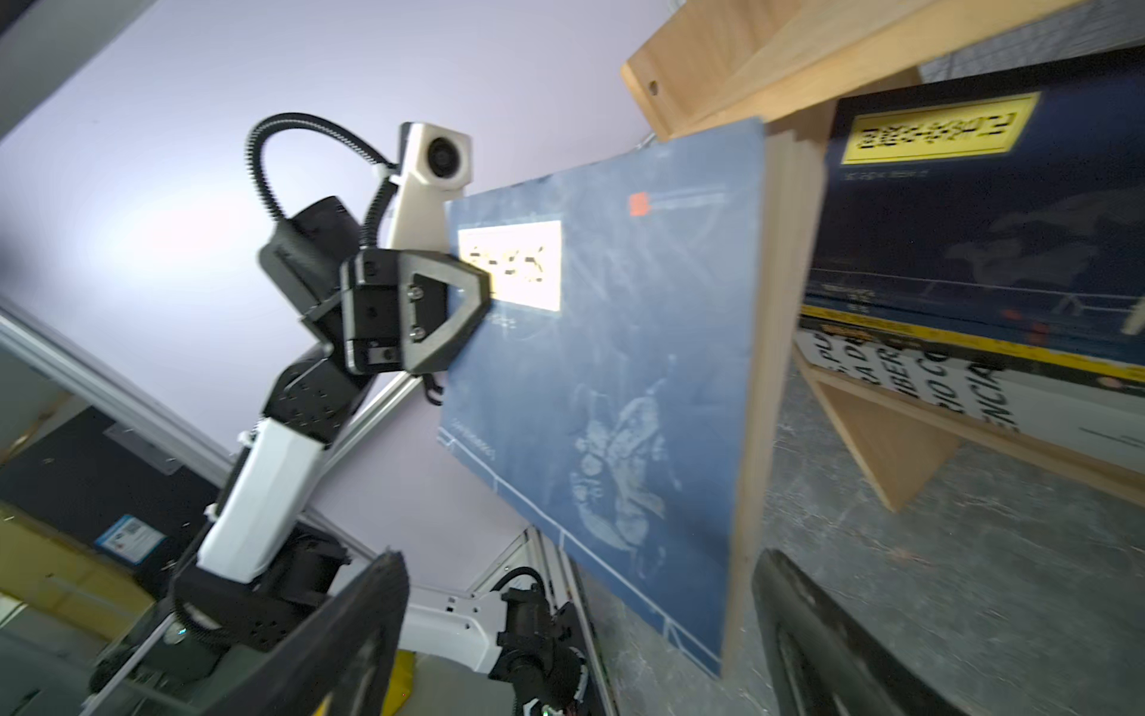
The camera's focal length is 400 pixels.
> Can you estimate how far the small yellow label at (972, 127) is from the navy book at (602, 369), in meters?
It's about 0.259 meters.
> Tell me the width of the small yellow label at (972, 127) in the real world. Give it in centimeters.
Probably around 3.3 centimeters.
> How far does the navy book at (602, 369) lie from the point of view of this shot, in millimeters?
About 153 millimeters from the camera.
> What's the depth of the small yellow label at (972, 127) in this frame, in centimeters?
Maybe 22.8 centimeters.
